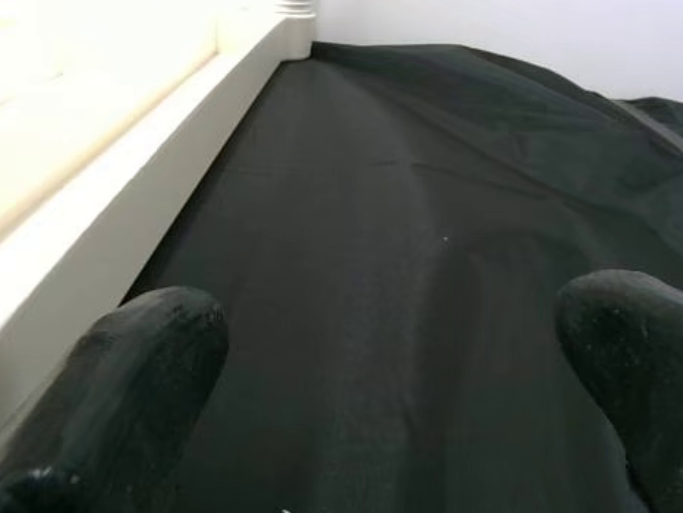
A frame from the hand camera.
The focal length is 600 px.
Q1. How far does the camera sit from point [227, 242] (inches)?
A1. It's 8.4 inches away.

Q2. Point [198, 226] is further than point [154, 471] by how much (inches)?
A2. Around 5.8 inches, I think.

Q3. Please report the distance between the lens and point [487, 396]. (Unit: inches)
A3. Estimated at 6.3 inches.

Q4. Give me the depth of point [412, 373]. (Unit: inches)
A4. Roughly 6.5 inches.

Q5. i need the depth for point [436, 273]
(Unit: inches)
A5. That's 8.2 inches.

